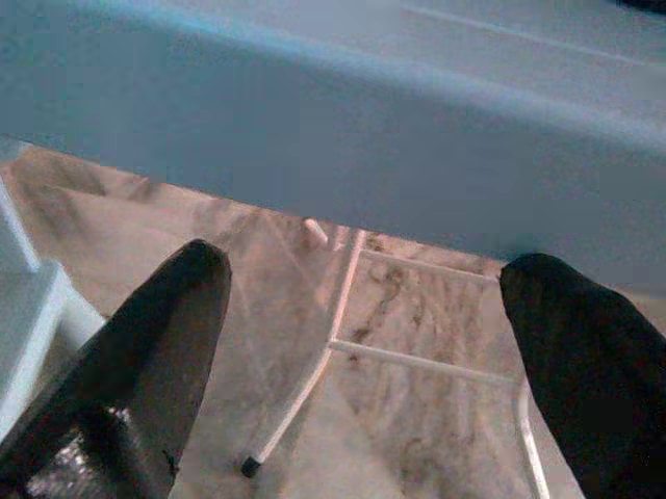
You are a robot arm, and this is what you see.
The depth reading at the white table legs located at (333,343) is 71.3 cm.
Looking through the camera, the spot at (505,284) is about 10.3 cm away.
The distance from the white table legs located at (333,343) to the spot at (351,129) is 66.3 cm.
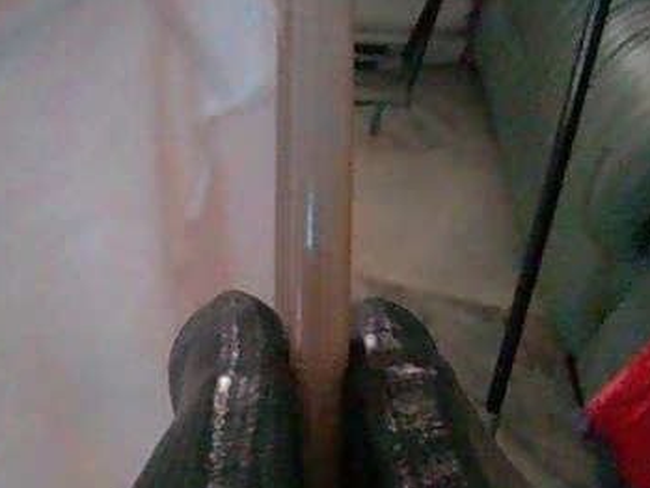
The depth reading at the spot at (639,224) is 78.4 cm.
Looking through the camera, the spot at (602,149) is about 81.1 cm away.
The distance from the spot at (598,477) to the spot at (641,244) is 29.1 cm.
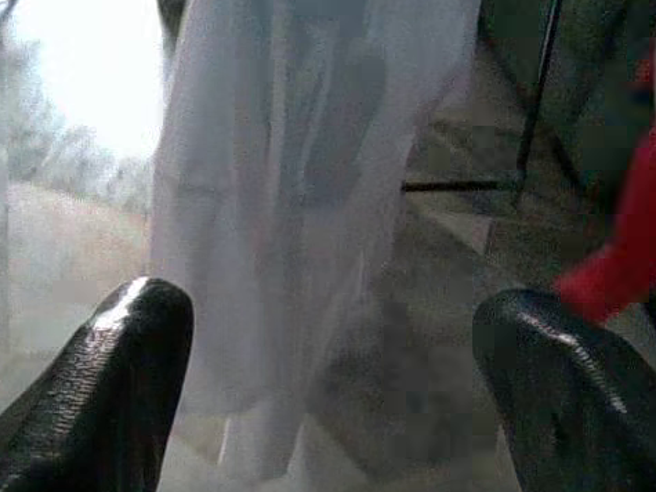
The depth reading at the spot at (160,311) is 8.5 cm.
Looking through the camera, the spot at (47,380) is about 6.4 cm away.
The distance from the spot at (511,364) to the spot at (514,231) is 103.3 cm.
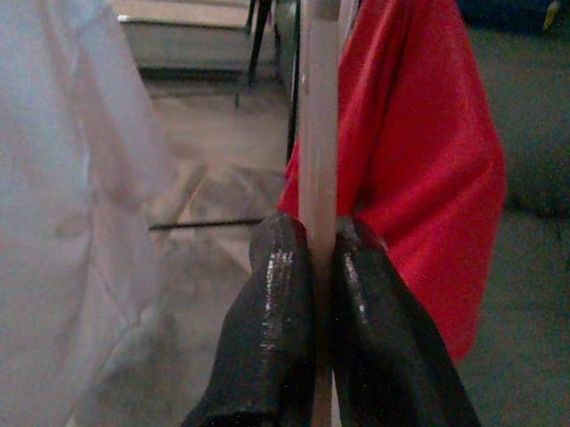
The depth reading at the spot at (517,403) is 35.1 cm.
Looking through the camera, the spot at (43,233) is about 36.6 cm away.
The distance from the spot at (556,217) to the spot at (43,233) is 58.7 cm.
